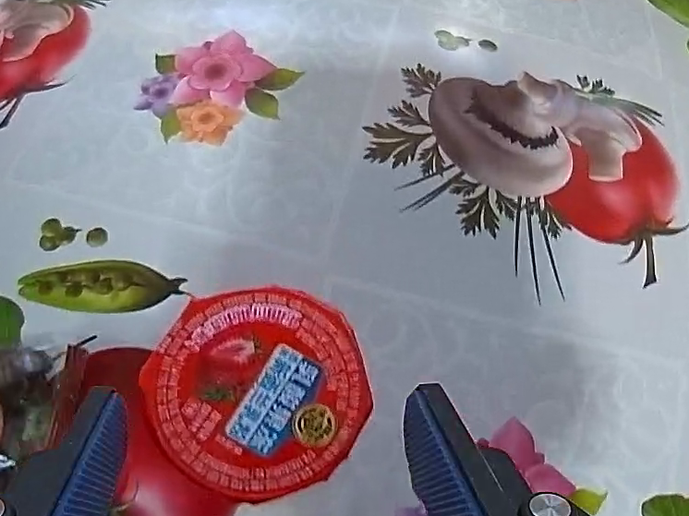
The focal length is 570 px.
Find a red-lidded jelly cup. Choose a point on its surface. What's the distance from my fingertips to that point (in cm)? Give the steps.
Where the fingertips would meet: at (267, 405), depth: about 12.9 cm
Red-lidded jelly cup: at (259, 406), depth: about 11.4 cm
Forward = object depth - fingertip depth = 11.4 - 12.9 = -1.5 cm
Right of the fingertips: about -0.2 cm
Down from the fingertips: about -0.4 cm
Distance = sqrt(forward^2 + right^2 + down^2) = sqrt((-1.5)^2 + (-0.2)^2 + (-0.4)^2) = 1.6 cm
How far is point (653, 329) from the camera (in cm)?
14.9
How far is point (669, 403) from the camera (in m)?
0.138
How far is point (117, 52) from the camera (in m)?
0.222
